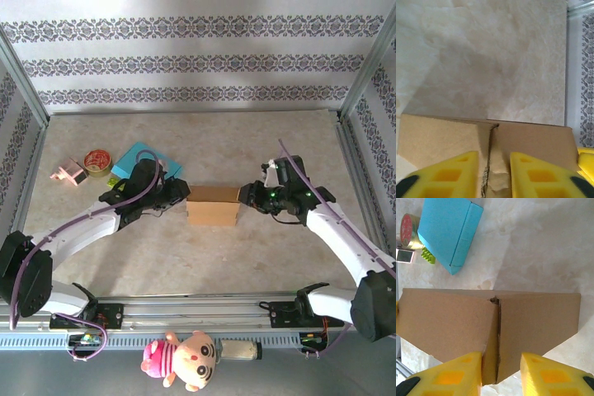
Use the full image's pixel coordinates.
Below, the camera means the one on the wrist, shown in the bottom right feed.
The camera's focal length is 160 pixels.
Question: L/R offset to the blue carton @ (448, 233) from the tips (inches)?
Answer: 4.4 in to the left.

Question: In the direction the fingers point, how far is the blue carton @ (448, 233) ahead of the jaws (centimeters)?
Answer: About 29.8 cm along the axis.

